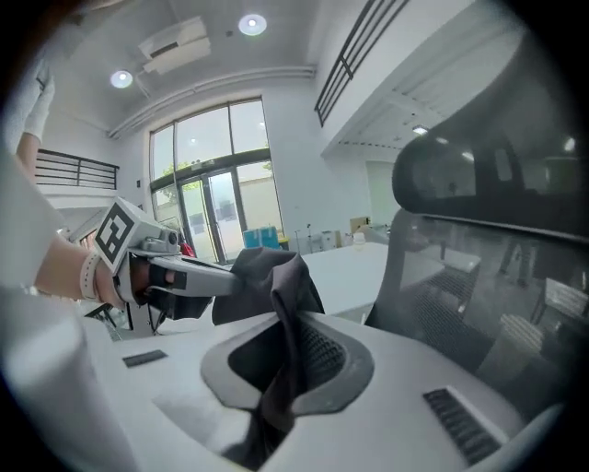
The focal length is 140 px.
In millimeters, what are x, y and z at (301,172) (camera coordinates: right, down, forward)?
(134, -1550, 2950)

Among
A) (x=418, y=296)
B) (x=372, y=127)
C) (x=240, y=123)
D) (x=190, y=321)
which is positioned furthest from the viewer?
(x=240, y=123)

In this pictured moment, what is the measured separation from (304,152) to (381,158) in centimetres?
215.0

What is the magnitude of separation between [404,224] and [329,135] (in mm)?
2836

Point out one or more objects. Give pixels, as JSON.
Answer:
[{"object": "bag", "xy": [268, 277]}]

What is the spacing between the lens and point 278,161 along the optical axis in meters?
2.858

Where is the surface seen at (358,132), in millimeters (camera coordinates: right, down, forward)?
(1313, -2278, 2318)

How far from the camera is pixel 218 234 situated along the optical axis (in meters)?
3.162

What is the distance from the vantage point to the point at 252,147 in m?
2.867

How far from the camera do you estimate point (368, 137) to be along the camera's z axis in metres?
2.542

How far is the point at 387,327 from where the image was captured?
0.269m

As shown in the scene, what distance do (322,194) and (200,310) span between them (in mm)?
3246

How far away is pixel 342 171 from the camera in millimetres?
3040

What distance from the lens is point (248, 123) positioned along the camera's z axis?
272.3cm

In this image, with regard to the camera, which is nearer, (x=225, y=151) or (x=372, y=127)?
(x=372, y=127)

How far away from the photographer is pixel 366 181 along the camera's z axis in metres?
3.156

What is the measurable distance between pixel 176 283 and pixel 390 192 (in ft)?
14.670

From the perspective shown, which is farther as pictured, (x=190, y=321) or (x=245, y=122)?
(x=245, y=122)
